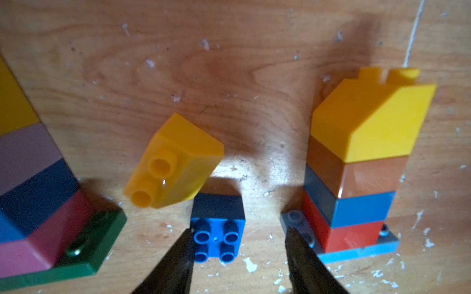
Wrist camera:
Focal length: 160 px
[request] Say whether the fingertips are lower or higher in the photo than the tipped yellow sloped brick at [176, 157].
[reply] Lower
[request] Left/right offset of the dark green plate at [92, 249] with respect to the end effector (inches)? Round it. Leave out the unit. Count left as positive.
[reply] 3
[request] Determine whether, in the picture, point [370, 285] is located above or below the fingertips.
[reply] Below
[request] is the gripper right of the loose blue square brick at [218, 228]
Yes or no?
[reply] Yes
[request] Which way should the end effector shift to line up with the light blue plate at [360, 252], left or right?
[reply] right
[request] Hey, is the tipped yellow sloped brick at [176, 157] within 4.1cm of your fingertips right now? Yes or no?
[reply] No
